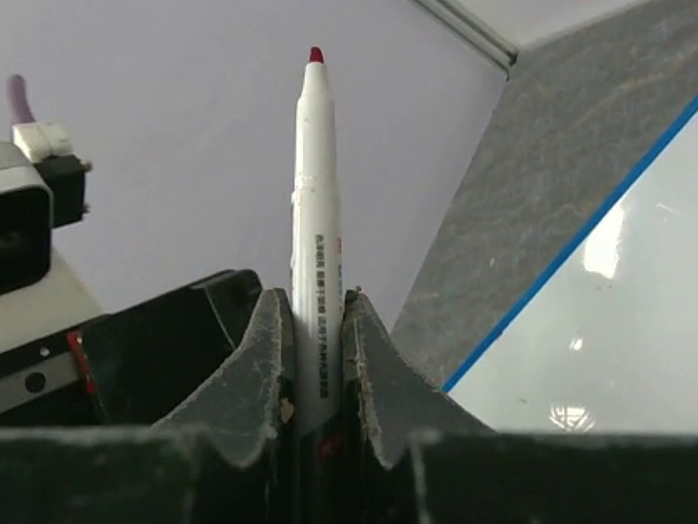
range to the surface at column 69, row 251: 76.6 cm
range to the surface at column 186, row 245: 81.9 cm
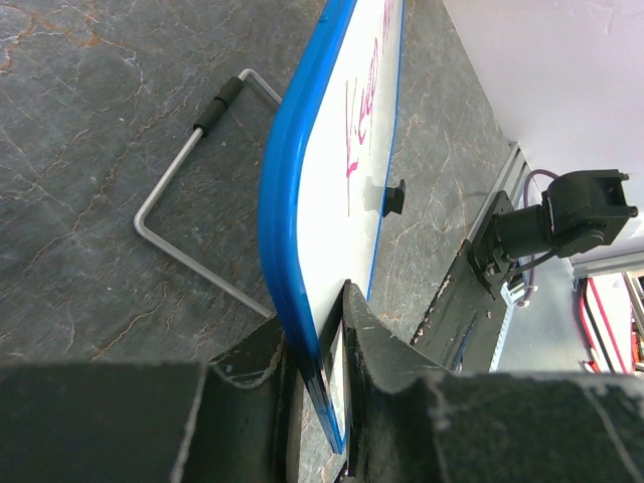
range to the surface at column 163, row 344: 19.7 cm
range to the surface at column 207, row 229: 23.1 cm
